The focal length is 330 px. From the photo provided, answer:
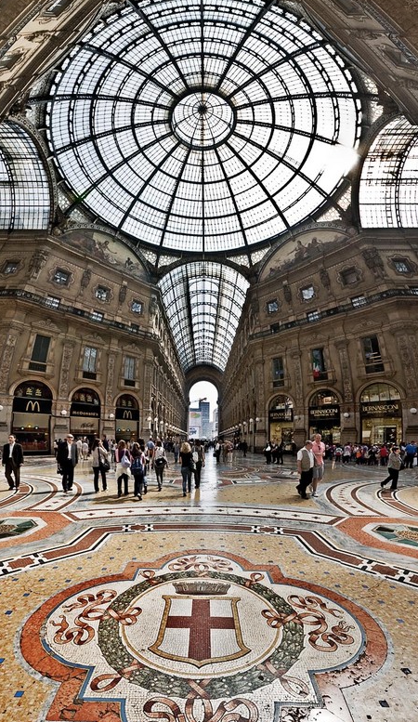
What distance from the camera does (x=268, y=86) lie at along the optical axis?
27.1 meters

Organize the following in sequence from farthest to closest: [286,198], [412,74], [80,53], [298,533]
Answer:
[286,198], [80,53], [412,74], [298,533]

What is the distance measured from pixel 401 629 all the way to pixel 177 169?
1451 inches

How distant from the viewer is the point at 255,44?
966 inches

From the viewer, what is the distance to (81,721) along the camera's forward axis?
1.89 meters

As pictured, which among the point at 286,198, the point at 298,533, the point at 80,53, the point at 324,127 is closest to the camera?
the point at 298,533

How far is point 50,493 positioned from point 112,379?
21.6 m

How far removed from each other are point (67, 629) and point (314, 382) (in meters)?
27.7

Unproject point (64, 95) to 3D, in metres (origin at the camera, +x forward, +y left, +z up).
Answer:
(24.73, 10.25, 18.64)

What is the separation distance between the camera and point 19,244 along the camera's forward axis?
1156 inches

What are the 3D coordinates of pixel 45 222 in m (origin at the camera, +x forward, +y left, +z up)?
(30.26, 14.61, 12.12)

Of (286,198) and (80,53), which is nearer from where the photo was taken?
(80,53)

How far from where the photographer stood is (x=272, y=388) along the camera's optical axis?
31.3 metres

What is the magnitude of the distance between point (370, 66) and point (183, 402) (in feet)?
227

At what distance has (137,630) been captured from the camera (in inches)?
113

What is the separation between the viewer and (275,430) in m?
31.1

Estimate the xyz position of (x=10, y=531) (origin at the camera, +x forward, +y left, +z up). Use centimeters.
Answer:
(571, 356, -309)

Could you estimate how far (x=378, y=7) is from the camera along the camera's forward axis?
9.51 metres

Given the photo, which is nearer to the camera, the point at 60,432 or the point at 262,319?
the point at 60,432

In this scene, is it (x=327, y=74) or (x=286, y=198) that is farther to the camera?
(x=286, y=198)

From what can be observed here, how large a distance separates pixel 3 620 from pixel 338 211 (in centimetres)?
3515

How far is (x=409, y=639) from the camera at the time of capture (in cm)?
282

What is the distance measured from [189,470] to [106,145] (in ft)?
98.4
